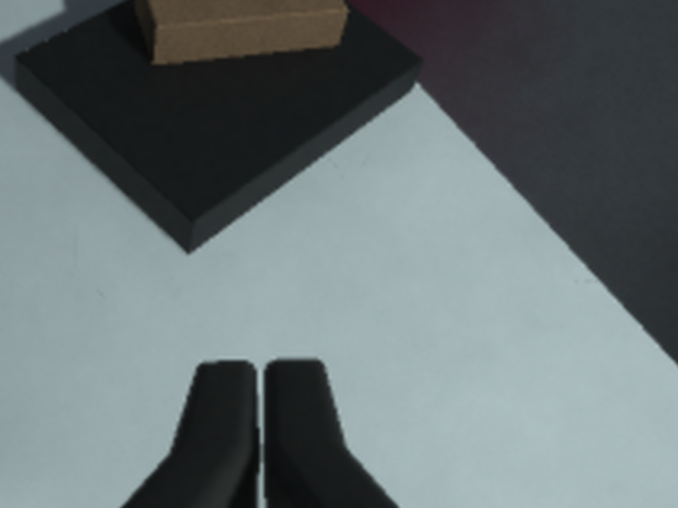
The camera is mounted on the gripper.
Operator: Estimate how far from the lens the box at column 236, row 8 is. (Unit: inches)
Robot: It's about 14.3 inches away.
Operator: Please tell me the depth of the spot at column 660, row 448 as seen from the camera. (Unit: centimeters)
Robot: 34.7 centimeters.
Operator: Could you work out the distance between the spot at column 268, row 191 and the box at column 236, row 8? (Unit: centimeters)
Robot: Best guess: 7.2 centimeters.
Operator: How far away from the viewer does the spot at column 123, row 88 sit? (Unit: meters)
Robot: 0.357 meters from the camera.
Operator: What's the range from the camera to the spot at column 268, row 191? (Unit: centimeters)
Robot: Close to 36.5 centimeters.
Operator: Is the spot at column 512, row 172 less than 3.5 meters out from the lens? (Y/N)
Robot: Y
